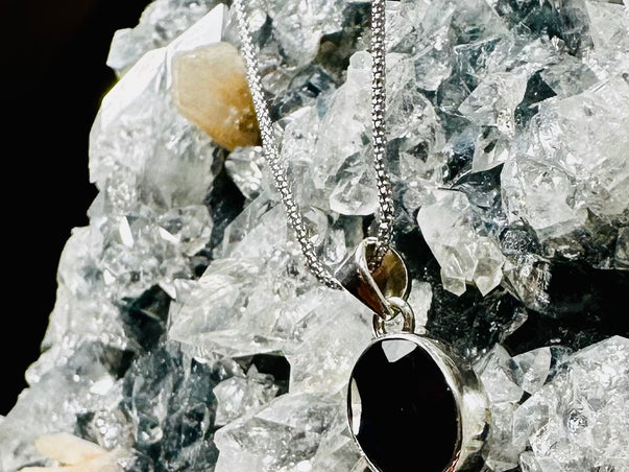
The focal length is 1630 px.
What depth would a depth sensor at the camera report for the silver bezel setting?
126 millimeters

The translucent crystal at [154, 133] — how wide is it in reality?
12 millimeters

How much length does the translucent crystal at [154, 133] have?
21 millimeters

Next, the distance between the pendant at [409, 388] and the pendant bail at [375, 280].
12 millimeters

